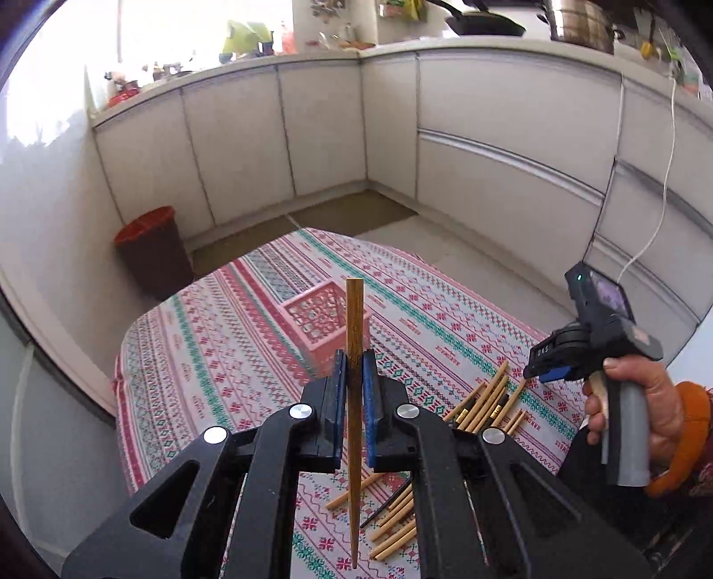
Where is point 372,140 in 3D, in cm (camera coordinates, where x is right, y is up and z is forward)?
(7.6, 73.0, 119.6)

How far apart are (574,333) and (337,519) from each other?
0.921 feet

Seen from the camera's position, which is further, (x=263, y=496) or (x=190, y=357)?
(x=190, y=357)

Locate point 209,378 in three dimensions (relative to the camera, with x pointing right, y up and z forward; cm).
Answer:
(-21.0, -12.4, 33.7)

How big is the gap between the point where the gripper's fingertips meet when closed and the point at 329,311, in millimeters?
206

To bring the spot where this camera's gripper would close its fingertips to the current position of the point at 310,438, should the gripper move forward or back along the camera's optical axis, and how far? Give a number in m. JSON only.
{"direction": "back", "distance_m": 0.059}

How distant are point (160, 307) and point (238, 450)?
521 millimetres

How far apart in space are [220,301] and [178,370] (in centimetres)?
15.1

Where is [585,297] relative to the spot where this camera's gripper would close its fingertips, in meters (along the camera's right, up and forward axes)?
(0.202, 0.029, 0.050)

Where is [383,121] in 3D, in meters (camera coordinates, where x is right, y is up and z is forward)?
(0.120, 0.757, 1.059)

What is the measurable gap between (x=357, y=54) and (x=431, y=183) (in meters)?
0.724

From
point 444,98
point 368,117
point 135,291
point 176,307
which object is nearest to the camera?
point 176,307

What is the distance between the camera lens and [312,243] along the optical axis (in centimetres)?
56.7

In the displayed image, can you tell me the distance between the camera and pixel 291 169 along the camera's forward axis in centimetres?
114.4

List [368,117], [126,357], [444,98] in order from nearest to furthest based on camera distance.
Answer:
[126,357] < [444,98] < [368,117]

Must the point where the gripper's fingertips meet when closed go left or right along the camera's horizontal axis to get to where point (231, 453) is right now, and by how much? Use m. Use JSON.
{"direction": "left", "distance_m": 0.035}

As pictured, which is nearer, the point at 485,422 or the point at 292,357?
the point at 485,422

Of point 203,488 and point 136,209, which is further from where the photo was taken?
point 136,209

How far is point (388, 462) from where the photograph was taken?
0.065 meters

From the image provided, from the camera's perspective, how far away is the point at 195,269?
100.0 centimetres

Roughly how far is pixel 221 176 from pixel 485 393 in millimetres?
1167

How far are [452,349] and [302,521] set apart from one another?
284 millimetres

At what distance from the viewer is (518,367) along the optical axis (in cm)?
31.9

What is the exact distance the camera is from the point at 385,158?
3.845 ft

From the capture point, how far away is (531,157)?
589 mm

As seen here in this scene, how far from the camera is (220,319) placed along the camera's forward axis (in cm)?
42.0

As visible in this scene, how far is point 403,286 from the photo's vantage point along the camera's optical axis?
456 millimetres
